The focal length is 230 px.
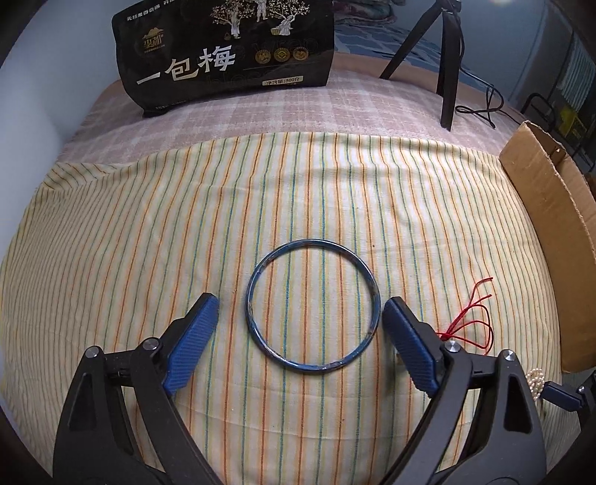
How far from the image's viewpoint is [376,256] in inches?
4.93

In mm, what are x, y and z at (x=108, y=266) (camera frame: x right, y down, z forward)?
(-126, 21, 113)

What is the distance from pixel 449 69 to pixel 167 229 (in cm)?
32.3

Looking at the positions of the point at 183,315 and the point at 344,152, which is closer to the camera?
the point at 183,315

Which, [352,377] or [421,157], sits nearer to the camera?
[352,377]

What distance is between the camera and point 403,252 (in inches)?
4.98

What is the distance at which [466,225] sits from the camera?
0.449 ft

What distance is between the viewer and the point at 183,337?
0.241 feet

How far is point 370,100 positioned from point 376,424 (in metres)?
0.282

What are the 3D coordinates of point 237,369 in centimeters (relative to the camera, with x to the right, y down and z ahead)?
(-2.9, 6.4, 9.5)

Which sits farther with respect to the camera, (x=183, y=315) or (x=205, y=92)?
(x=205, y=92)

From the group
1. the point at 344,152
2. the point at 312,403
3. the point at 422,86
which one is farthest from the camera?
the point at 422,86

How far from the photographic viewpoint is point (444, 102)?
7.92 inches

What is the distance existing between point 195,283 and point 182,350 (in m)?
0.049

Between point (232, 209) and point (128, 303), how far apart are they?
3.47 inches

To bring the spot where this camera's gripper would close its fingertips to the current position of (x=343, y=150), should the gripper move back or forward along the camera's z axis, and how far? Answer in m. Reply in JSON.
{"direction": "forward", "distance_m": 0.032}

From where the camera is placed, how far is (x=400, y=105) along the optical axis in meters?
0.217

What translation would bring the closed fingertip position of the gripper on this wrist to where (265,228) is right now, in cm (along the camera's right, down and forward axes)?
(-1.9, -3.9, 0.0)

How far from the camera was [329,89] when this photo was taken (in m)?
0.225

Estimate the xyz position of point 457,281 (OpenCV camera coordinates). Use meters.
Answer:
(0.100, 0.029, 0.117)

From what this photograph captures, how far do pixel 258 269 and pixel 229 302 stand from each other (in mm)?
24

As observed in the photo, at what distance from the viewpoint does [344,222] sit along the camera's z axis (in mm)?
135

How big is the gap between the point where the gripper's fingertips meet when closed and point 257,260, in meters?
0.031

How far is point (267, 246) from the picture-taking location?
4.98 inches

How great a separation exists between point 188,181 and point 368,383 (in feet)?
0.548

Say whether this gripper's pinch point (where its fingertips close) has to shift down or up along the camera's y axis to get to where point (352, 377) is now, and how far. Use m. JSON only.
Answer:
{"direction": "down", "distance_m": 0.034}

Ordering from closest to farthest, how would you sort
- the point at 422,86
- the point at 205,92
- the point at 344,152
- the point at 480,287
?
the point at 480,287 → the point at 344,152 → the point at 205,92 → the point at 422,86
